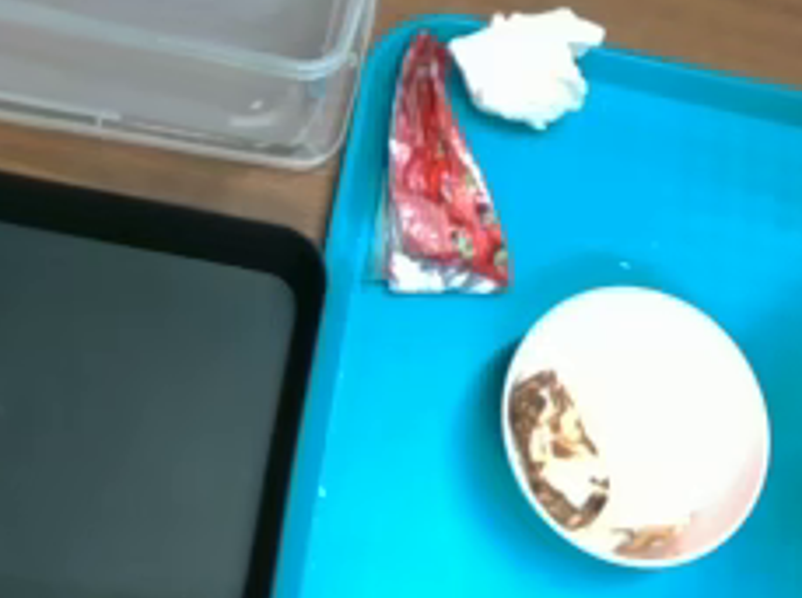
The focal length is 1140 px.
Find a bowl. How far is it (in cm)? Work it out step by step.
Pixel: (635, 428)
Endpoints: (635, 288), (635, 564)
Size in the image = 564 - 288 = 276 px
Real size ~ 12.1 cm
Depth = focal length * real size / size in the image = 1140 * 12.1 / 276 = 50.0 cm
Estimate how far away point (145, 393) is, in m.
0.495
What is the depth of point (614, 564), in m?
0.509
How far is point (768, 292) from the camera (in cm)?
57.8
